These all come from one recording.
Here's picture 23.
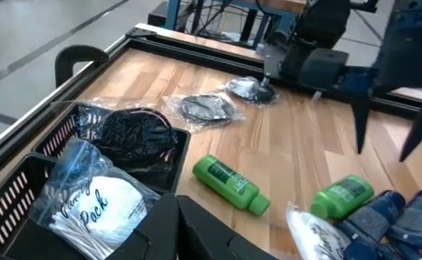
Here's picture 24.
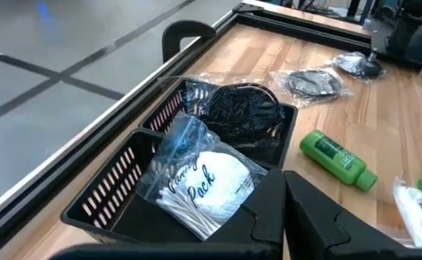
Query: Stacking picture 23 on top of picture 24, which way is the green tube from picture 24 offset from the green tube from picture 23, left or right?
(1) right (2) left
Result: (1) right
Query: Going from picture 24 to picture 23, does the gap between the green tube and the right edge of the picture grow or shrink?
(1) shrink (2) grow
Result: (2) grow
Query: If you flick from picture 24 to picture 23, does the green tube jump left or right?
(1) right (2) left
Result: (2) left
